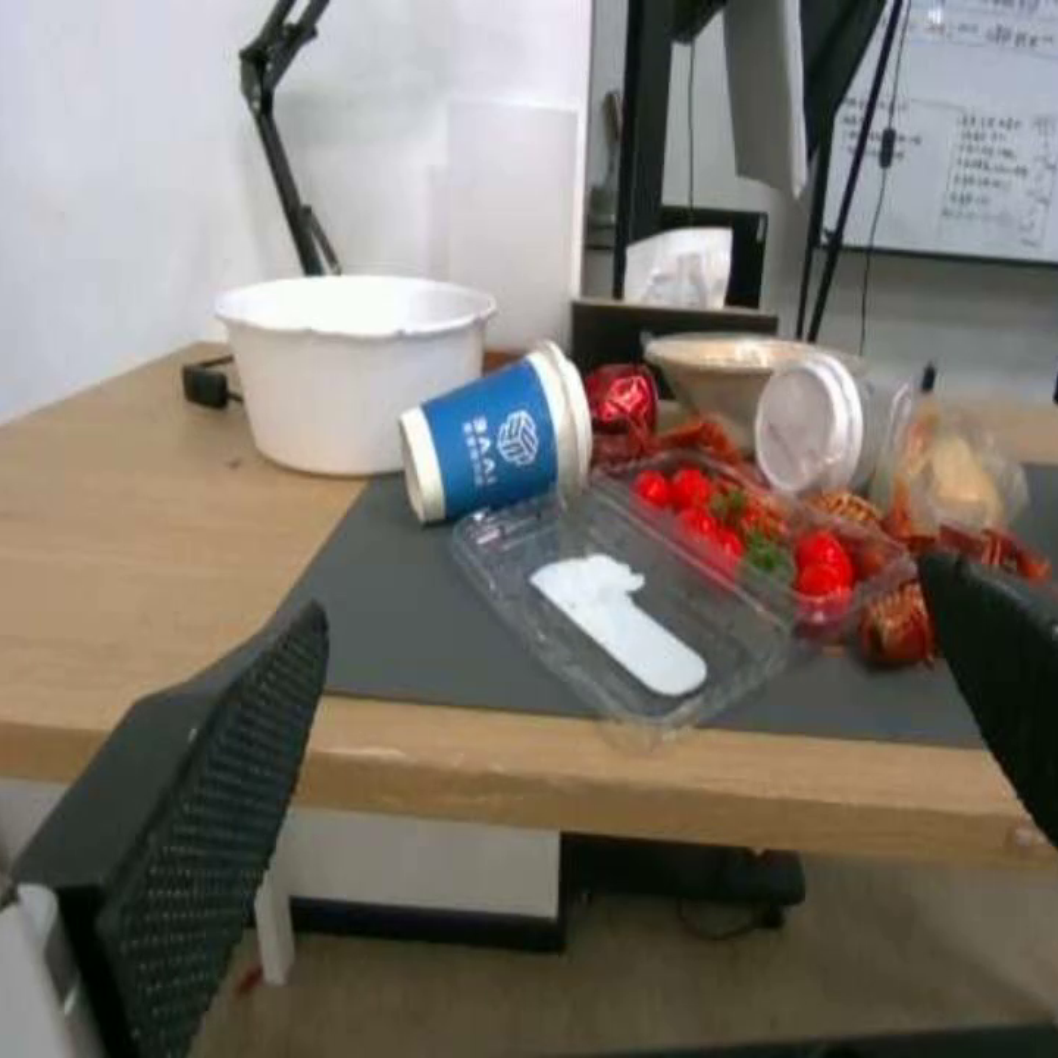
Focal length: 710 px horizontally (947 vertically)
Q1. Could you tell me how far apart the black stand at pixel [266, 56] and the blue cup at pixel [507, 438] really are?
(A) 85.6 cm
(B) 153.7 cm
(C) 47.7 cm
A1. (C) 47.7 cm

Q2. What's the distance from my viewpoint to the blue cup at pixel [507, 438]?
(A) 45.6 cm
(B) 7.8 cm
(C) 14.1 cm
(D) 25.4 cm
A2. (A) 45.6 cm

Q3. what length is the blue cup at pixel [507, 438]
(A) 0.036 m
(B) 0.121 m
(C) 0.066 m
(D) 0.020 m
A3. (B) 0.121 m

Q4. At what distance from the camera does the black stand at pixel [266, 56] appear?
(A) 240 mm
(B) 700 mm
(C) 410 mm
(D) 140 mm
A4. (B) 700 mm

